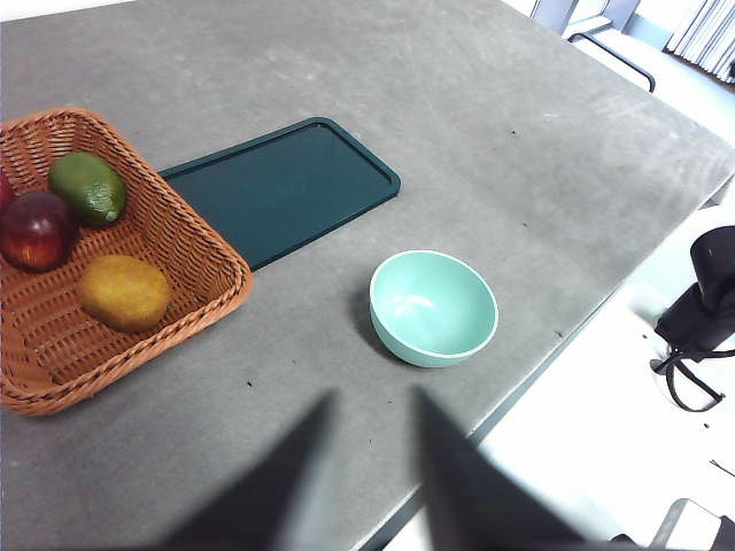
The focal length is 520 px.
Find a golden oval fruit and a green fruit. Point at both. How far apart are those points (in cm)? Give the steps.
Golden oval fruit: pixel (124, 293), depth ≈ 40.9 cm
Green fruit: pixel (89, 186), depth ≈ 46.2 cm
Gap in the image plane ≈ 10.9 cm
Depth gap = 46.2 - 40.9 = 5.3 cm
Straight-line distance = sqrt(gap in the image plane^2 + depth gap^2) = sqrt(10.9^2 + 5.3^2) = 12.1 cm
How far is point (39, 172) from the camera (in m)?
0.513
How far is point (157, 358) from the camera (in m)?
0.439
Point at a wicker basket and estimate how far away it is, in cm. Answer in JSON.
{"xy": [172, 247], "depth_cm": 47.6}
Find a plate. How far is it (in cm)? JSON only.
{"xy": [281, 186], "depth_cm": 59.8}
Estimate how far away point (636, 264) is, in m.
0.648
